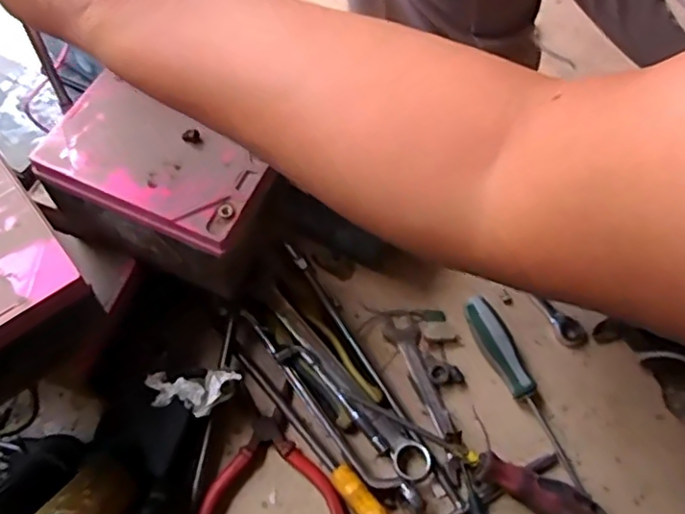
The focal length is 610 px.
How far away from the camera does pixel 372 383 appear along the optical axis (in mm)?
532

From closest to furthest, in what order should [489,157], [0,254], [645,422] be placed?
1. [489,157]
2. [0,254]
3. [645,422]

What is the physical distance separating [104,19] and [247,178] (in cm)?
15.5

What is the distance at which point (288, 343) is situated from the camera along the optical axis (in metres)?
0.531

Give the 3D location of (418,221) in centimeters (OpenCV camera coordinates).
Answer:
(2.8, -1.3, 22.4)

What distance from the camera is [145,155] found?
0.406 meters

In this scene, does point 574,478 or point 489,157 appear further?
point 574,478

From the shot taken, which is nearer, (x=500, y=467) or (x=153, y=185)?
(x=153, y=185)

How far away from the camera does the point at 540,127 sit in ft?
0.647

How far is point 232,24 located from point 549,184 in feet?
0.492

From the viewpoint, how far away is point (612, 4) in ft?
1.182

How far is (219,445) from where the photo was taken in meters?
0.517

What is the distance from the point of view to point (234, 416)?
527 millimetres

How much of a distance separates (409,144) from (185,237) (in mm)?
216

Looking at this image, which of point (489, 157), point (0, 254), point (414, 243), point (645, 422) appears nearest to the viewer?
point (489, 157)

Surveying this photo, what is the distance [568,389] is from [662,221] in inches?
17.31

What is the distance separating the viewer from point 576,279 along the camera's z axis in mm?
191

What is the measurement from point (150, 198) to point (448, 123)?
0.242 meters

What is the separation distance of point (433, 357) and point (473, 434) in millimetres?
70

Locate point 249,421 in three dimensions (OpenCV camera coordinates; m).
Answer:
(-0.078, 0.137, 0.521)

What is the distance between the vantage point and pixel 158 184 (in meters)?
0.397

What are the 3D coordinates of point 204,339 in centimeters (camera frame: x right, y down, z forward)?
(-12.6, 7.4, 55.6)

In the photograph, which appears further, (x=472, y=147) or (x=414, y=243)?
(x=414, y=243)
